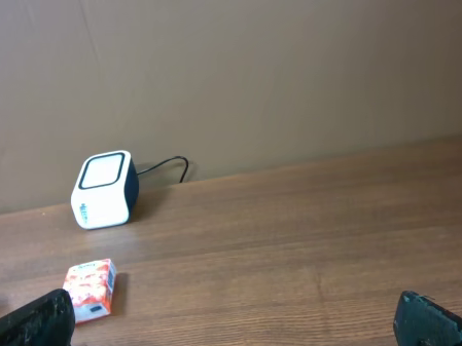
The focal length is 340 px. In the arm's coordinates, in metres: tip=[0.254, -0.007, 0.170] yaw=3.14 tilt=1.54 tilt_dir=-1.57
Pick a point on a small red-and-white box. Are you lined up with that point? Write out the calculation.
Small red-and-white box: at (90, 276)
Where the gripper would land if it went straight down: below the image
Gap right in the image: about -0.197 m
Gap up in the image: about 0.224 m
Image right, in the arm's axes = (cos(yaw), sin(yaw)) = (cos(3.14), sin(3.14)) = (-1.000, 0.002)
Image up, in the arm's axes = (-sin(yaw), cos(yaw)) = (-0.002, -1.000)
Move = gap right * image right + gap up * image up = -0.197 * (-1.000, 0.002) + 0.224 * (-0.002, -1.000) = (0.197, -0.224) m
Target = tip + move = (0.254, -0.007) + (0.197, -0.224) = (0.451, -0.231) m
Distance to move = sqrt(0.197^2 + (-0.224)^2) = 0.298 m
Lined up (within 0.02 m)? 0.298 >= 0.02, so no
